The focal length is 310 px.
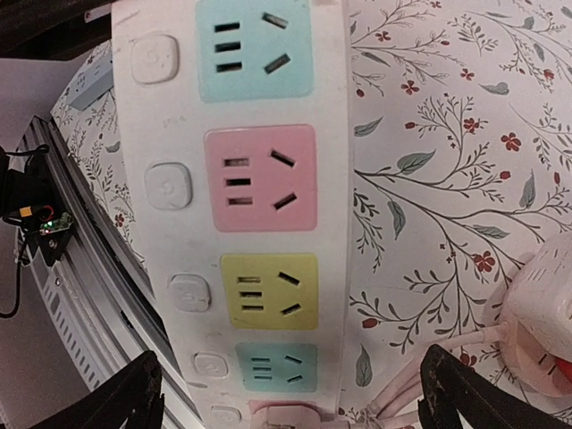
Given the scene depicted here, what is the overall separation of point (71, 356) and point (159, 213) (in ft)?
1.036

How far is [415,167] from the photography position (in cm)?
20.7

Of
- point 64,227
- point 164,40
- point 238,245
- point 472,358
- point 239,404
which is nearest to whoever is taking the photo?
point 164,40

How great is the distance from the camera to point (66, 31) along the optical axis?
3.99 inches

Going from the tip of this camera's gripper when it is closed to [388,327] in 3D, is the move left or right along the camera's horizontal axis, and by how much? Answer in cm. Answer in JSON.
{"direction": "right", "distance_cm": 6.8}

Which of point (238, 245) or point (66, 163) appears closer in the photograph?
point (238, 245)

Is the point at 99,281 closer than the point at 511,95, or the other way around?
the point at 511,95

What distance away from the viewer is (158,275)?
108 mm

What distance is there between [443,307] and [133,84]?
21.2 centimetres

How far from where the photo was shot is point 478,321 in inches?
6.78

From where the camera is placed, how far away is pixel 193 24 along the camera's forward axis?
0.076 meters

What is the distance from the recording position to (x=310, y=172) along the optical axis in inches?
3.59

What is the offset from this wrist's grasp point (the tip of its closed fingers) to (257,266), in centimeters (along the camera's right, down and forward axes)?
(-1.1, -3.4, 1.0)

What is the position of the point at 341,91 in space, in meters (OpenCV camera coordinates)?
(0.016, -0.035, 0.083)

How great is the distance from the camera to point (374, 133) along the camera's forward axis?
0.222m

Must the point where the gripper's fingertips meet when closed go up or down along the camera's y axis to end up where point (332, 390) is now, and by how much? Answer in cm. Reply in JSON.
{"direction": "down", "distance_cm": 3.0}

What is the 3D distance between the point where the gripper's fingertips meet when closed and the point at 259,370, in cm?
3.5

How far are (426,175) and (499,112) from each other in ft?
0.288

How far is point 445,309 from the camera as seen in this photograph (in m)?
0.181

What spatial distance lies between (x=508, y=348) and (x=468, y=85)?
0.202 m

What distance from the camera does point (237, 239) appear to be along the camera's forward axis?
0.328ft

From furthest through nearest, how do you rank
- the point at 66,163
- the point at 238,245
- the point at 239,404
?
the point at 66,163, the point at 239,404, the point at 238,245

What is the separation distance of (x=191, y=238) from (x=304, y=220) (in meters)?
0.039

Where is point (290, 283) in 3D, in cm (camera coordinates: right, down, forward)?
(0.1, 2.5, 10.5)

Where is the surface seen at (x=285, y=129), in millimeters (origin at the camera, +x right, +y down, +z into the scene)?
(-1, -24, 87)

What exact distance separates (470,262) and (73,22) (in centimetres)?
27.2
